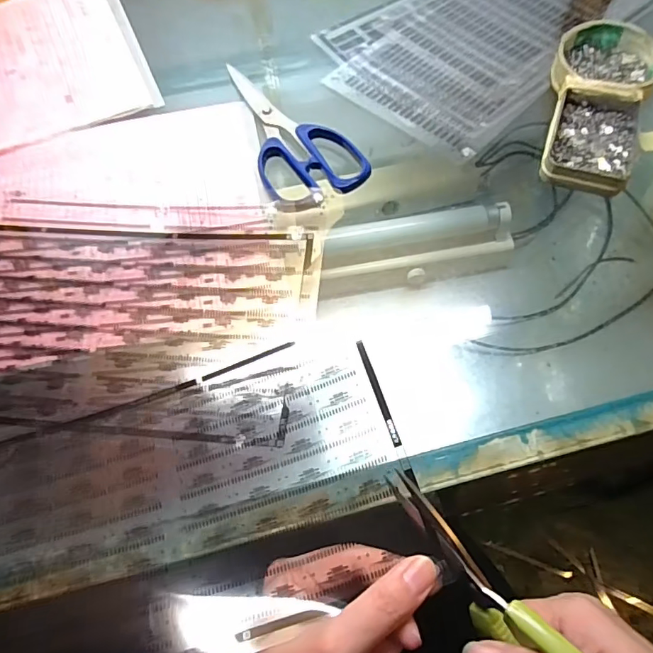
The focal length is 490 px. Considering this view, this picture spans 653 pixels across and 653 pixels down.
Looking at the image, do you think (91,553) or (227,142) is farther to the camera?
(227,142)

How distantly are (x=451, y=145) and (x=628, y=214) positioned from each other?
0.955ft

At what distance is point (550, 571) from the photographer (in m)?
0.926

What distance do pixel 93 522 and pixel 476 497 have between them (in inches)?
34.79

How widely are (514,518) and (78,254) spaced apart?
94.9 centimetres

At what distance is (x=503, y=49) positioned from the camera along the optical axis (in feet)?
1.478

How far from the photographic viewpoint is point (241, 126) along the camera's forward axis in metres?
0.422

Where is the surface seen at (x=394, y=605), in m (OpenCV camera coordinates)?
(0.031, 0.127, 0.206)

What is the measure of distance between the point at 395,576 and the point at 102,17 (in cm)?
56.3

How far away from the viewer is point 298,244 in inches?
13.63

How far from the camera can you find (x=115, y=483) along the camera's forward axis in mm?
271

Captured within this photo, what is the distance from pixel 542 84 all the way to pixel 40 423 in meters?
0.459

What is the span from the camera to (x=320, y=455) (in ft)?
0.859

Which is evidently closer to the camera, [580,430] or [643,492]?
[580,430]

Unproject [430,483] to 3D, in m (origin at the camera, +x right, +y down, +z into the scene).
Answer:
(0.061, 0.091, 0.269)

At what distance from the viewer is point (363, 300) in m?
0.513

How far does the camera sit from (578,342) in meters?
0.489

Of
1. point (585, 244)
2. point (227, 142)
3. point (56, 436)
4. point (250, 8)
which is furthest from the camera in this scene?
point (250, 8)

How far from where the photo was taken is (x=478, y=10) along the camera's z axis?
1.583 ft

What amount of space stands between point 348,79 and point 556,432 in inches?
13.40

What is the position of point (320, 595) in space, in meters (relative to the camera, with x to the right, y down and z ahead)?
(-0.002, 0.134, 0.229)

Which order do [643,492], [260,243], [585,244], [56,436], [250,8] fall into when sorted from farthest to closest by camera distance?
[643,492]
[250,8]
[585,244]
[260,243]
[56,436]

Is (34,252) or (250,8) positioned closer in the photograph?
(34,252)
